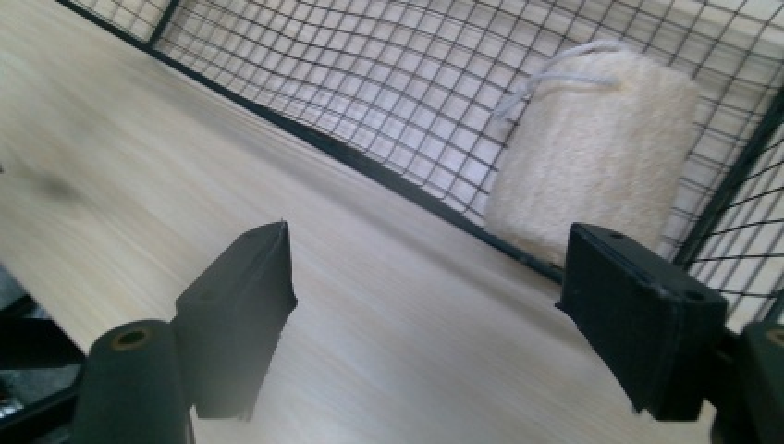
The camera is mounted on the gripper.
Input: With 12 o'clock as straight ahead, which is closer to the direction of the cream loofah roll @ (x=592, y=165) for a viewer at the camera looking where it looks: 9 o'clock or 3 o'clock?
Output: 3 o'clock
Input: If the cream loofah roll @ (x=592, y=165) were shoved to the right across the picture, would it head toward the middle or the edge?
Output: The edge
